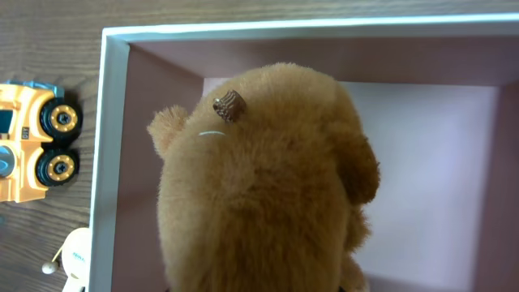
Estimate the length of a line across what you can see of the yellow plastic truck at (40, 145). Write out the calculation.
True size: about 9.6 cm
Opposite edges: (40, 83), (40, 198)
Apparent size = 198 - 83 = 115 px
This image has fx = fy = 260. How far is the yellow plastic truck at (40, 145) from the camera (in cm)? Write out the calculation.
Distance = focal length * true size / apparent size = 260 * 9.6 / 115 = 21.7 cm
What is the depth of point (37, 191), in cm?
21.6
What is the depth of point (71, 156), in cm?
23.4
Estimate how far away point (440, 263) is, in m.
0.158
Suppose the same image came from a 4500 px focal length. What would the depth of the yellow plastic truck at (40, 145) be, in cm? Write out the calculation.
Distance = focal length * true size / apparent size = 4500 * 9.6 / 115 = 375.7 cm
